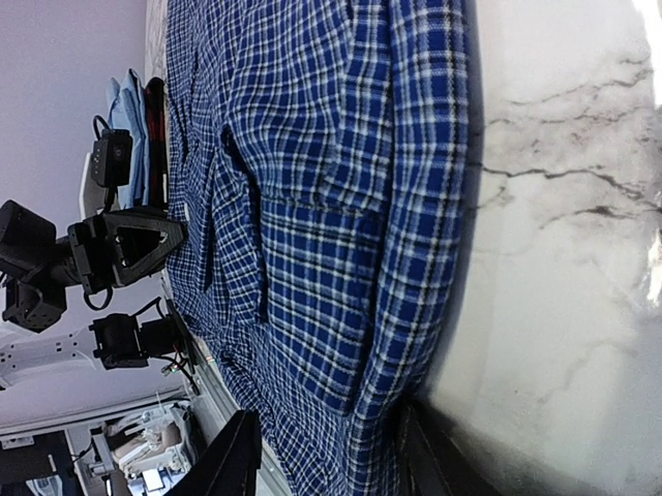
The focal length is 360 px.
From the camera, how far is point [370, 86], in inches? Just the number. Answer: 2.7
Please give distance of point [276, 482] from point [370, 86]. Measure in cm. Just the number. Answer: 29.4
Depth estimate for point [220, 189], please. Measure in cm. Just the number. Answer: 14.9
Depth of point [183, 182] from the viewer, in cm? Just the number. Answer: 25.1
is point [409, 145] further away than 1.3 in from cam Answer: Yes
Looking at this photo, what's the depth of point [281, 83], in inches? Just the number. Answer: 3.8
